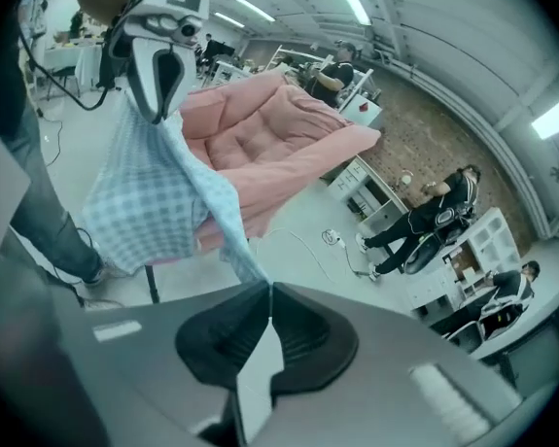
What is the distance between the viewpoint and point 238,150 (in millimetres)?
551

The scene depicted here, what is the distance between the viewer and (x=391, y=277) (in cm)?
179.6

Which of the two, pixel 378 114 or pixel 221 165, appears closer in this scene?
pixel 221 165

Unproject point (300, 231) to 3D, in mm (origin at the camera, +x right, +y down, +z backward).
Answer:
(185, 72, -1263)

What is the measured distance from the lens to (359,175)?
2034mm

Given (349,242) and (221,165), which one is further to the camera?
(349,242)

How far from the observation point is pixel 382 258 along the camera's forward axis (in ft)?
6.480

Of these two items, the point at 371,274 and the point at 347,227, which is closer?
the point at 371,274

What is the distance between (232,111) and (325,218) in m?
1.429

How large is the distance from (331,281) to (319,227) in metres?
0.551

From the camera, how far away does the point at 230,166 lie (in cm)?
53.1

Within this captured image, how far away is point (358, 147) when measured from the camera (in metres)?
0.361

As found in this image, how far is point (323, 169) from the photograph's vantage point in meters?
0.341

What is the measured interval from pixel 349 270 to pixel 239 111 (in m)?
1.510

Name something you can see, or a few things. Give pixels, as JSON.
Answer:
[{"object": "checked cloth", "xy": [155, 189]}]

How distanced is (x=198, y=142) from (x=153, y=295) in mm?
665

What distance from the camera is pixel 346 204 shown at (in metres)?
2.463

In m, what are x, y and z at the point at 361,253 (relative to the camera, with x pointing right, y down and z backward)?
(0.996, 0.373, -1.671)
